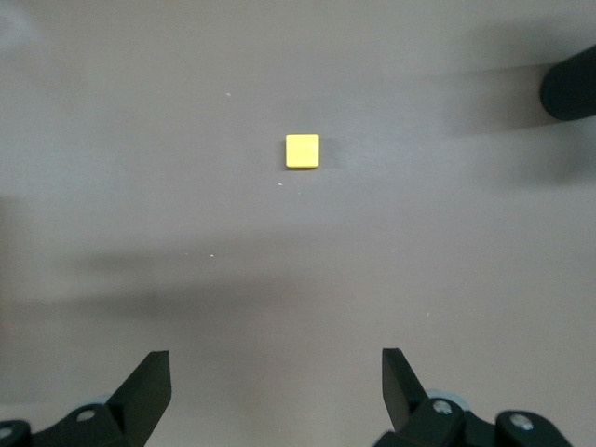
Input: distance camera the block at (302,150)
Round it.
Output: 56 cm.
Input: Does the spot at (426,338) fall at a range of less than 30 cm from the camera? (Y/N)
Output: N.
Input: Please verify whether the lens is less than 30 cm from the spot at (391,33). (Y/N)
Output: N.
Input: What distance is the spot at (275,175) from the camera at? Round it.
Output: 62 cm.
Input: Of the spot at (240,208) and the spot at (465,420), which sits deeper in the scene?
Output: The spot at (240,208).
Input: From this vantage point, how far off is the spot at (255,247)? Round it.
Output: 63 cm.
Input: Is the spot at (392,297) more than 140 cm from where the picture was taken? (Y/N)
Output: N.
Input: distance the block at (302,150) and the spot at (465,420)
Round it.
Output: 49 cm.
